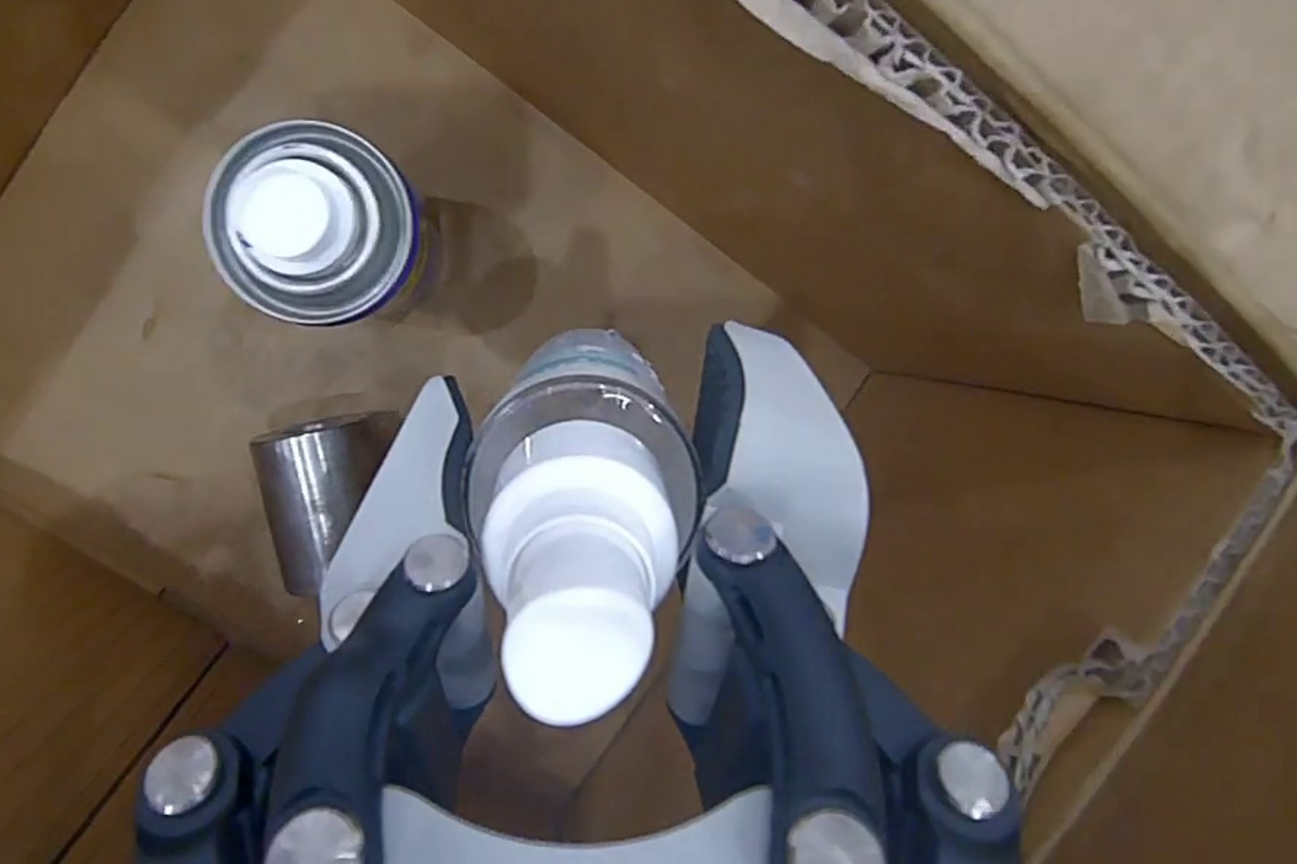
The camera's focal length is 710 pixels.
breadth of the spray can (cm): 4.5
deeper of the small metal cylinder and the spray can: small metal cylinder
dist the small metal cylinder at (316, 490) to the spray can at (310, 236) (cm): 10.7
